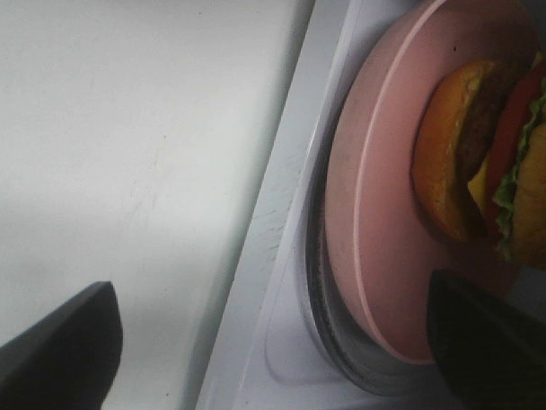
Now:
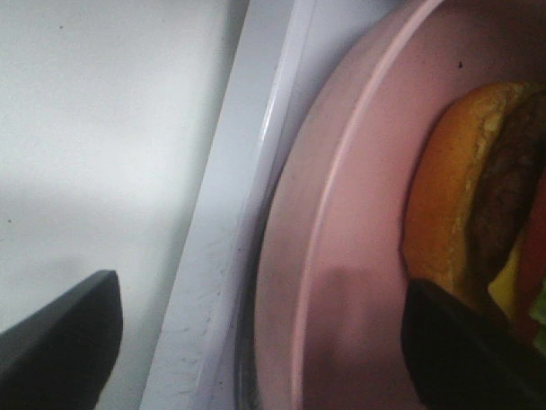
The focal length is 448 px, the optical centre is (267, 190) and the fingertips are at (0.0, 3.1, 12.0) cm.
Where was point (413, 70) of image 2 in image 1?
[423, 52]
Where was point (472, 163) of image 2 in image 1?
[460, 109]
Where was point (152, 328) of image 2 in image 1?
[245, 209]
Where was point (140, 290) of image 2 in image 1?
[236, 182]
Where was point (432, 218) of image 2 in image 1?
[433, 146]
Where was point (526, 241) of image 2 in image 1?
[492, 155]
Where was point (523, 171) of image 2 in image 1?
[491, 113]
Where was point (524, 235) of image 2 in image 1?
[490, 152]
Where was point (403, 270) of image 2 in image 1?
[412, 186]
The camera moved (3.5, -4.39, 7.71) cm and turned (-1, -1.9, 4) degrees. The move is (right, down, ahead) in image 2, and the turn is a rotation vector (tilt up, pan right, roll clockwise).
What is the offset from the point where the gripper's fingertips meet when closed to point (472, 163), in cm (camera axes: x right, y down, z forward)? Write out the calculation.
In image 1: (460, 109)
Lens distortion: small
Without the rotation = (460, 109) rotated by (1, 1.9, -4) degrees = (472, 86)
Parallax in y = 86 - 163 = -77 px
Pixels from centre = 86 - 190 = -104 px
Depth = (focal length · move down - pixels from centre · move ahead) / parallax = (448 · (-4.39) - (-104) · 7.71) / (-77) = (-1966.72 - (-801.84)) / (-77) = -1164.88 / (-77) = 15.1 cm
Right of the camera = (x - centre x) · depth / focal length = (472 - 267) · 15.1 / 448 = 6.9 cm
Down from the camera = (y - centre y) · depth / focal length = (163 - 190) · 15.1 / 448 = -0.9 cm
Offset = (right, down, depth) - fingertips = (6.9, -0.9, 15.1) - (0.0, 3.1, 12.0) = (6.9, -4.0, 3.1) cm
Is that point where the fingertips would close? no
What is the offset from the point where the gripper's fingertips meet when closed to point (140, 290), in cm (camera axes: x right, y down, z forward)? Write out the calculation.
In image 1: (236, 182)
Lens distortion: small
Without the rotation = (236, 182) rotated by (1, 1.9, -4) degrees = (250, 176)
Parallax in y = 176 - 290 = -114 px
Pixels from centre = 176 - 190 = -14 px
Depth = (focal length · move down - pixels from centre · move ahead) / parallax = (448 · (-4.39) - (-14) · 7.71) / (-114) = (-1966.72 - (-107.94)) / (-114) = -1858.78 / (-114) = 16.3 cm
Right of the camera = (x - centre x) · depth / focal length = (140 - 267) · 16.3 / 448 = -4.6 cm
Down from the camera = (y - centre y) · depth / focal length = (290 - 190) · 16.3 / 448 = 3.6 cm
Offset = (right, down, depth) - fingertips = (-4.6, 3.6, 16.3) - (0.0, 3.1, 12.0) = (-4.6, 0.5, 4.3) cm
Is that point where the fingertips would close? no
